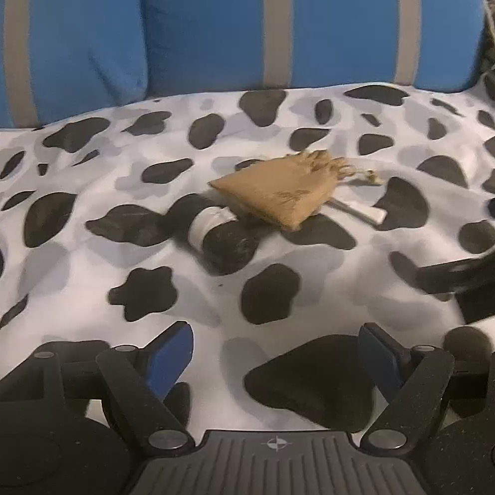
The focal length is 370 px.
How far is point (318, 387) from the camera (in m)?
0.245
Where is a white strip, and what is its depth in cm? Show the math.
Position in the image: (208, 219)
Edge pixels: (189, 243), (226, 207)
Span in pixels = sqrt((226 - 189)^2 + (243 - 207)^2) = 52 px
Actual span ≈ 4.5 cm
Distance from the camera = focal length * actual span / span in pixels = 370 * 4.5 / 52 = 32.0 cm
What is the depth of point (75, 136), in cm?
44.9
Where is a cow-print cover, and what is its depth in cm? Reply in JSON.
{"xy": [17, 241], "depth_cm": 31.9}
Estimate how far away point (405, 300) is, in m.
0.299
